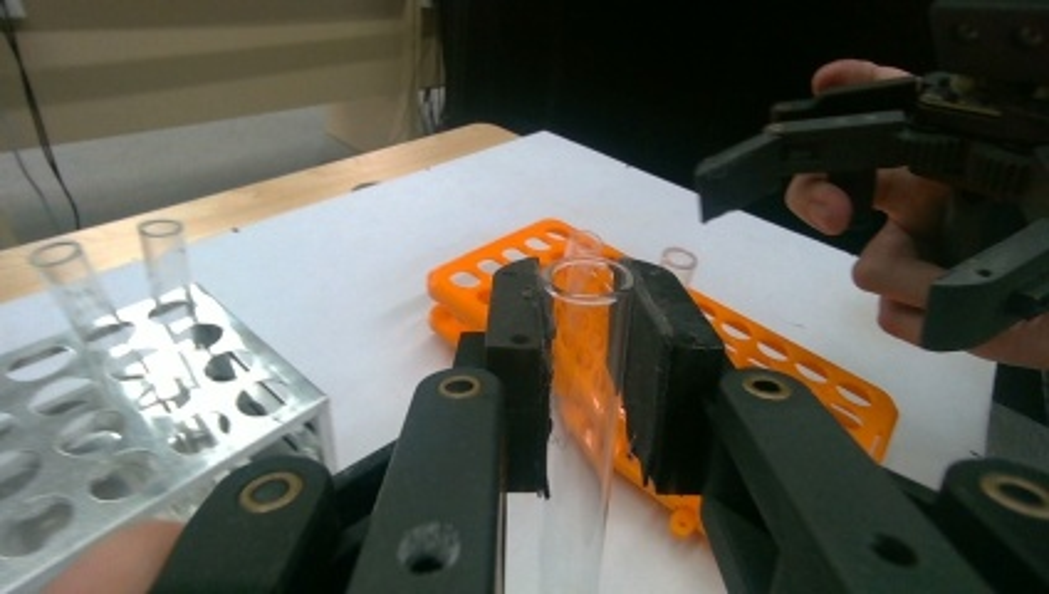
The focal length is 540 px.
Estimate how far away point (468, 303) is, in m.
0.30
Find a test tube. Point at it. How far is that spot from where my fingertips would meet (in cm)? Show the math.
Where the fingertips would meet: at (571, 306), depth ≈ 11.2 cm
Test tube: at (60, 261), depth ≈ 18.7 cm
Ahead = object depth - fingertip depth = 18.7 - 11.2 = 7.5 cm
Right of the fingertips ≈ -17.3 cm
Down from the fingertips ≈ -1.5 cm
Distance = √(ahead² + right² + down²) = √(7.5² + (-17.3)² + (-1.5)²) = 18.9 cm
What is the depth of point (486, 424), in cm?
6.6
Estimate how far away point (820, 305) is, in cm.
42.5
